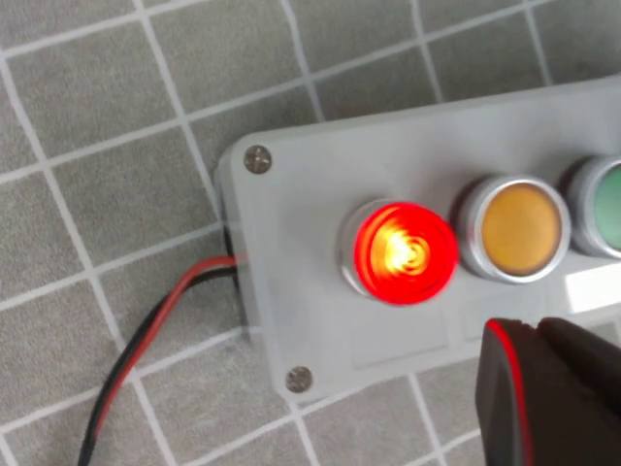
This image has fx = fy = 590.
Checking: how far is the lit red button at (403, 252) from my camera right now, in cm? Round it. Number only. 14
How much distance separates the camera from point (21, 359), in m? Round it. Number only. 0.20
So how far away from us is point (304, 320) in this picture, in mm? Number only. 147
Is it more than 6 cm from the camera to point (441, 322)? yes
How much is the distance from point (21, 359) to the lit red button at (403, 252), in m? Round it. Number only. 0.13
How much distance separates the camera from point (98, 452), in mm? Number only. 202
